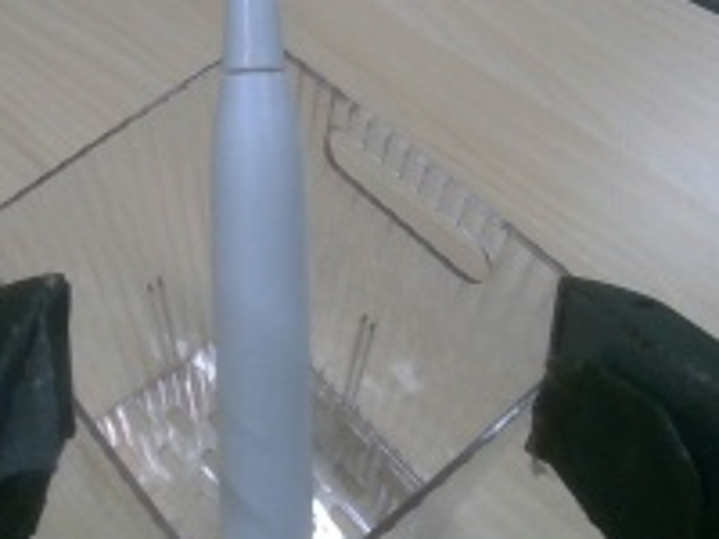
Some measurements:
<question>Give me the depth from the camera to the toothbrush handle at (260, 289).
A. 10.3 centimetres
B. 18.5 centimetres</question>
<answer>B</answer>
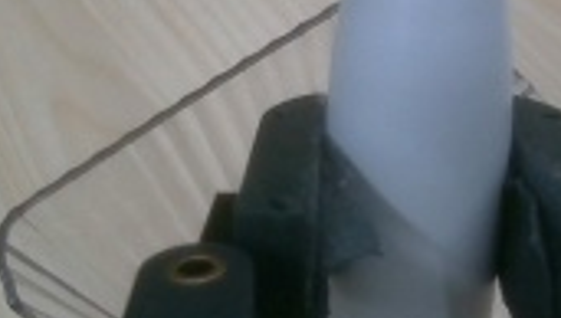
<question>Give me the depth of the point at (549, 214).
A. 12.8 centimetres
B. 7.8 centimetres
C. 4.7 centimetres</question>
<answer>B</answer>
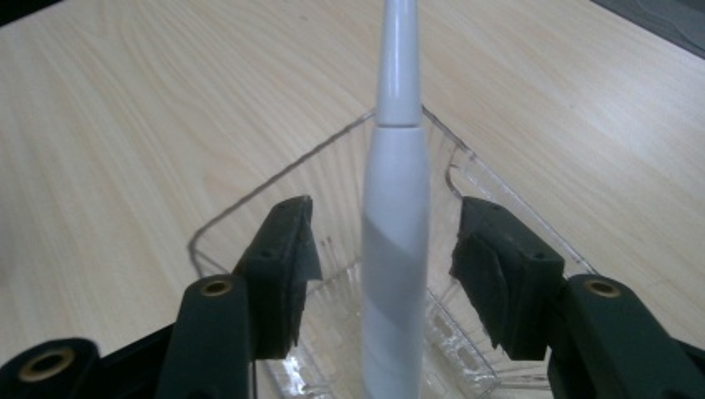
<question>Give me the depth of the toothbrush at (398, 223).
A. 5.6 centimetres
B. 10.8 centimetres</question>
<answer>B</answer>
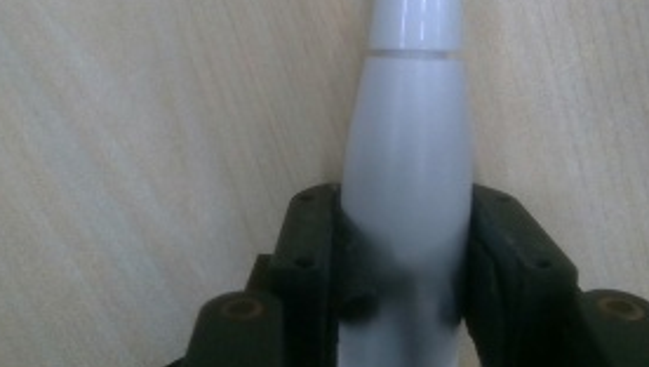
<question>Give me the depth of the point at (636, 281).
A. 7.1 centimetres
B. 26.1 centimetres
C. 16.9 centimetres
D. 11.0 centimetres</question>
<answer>D</answer>
